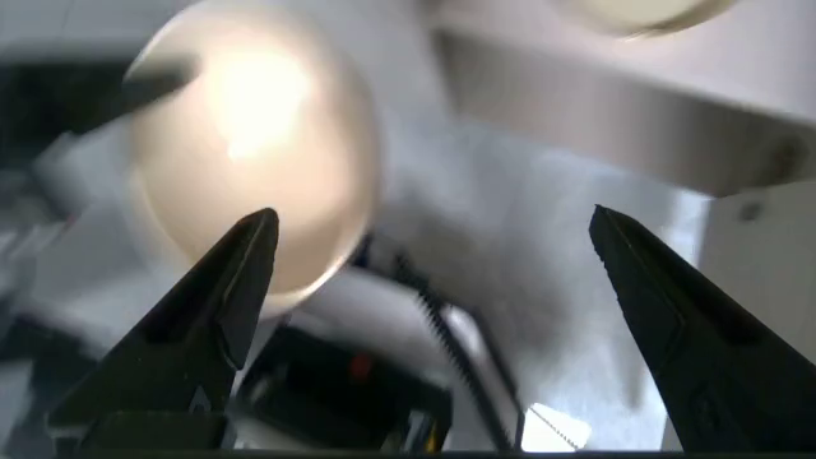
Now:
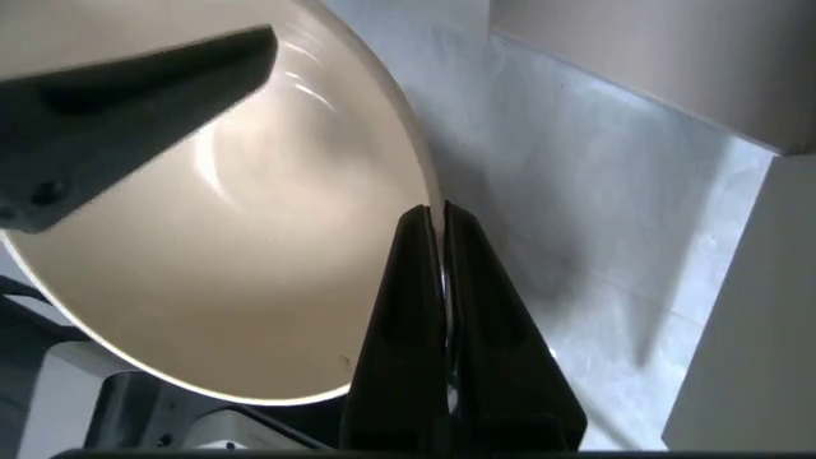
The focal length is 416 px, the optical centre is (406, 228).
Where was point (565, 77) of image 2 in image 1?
[530, 149]
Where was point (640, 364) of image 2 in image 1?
[634, 406]
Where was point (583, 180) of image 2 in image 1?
[556, 234]
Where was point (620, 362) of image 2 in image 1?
[614, 404]
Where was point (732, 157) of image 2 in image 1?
[683, 206]
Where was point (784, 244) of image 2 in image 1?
[722, 275]
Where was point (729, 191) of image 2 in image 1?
[687, 236]
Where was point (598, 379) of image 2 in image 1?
[596, 424]
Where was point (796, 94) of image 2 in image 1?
[712, 151]
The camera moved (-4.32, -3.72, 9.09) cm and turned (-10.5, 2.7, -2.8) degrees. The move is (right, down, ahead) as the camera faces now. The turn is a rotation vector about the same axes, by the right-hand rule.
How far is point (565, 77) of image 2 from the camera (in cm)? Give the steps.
Same point in image 1: (530, 149)
Lens distortion: small
Without the rotation = (530, 149) rotated by (10.5, -2.7, 2.8) degrees = (520, 74)
Disparity in x = 520 - 565 = -45 px
Pixels from centre = 520 - 406 = 114 px
Depth = (focal length × move right - pixels from centre × move ahead) / disparity = (416 × (-4.32) - 114 × 9.09) / (-45) = (-1797.12 - 1036.26) / (-45) = -2833.38 / (-45) = 63.0 cm
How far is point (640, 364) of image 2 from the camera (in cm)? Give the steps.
Same point in image 1: (634, 406)
Lens distortion: small
Without the rotation = (634, 406) rotated by (10.5, -2.7, 2.8) degrees = (590, 328)
Disparity in x = 590 - 640 = -50 px
Pixels from centre = 590 - 406 = 184 px
Depth = (focal length × move right - pixels from centre × move ahead) / disparity = (416 × (-4.32) - 184 × 9.09) / (-50) = (-1797.12 - 1672.56) / (-50) = -3469.68 / (-50) = 69.4 cm
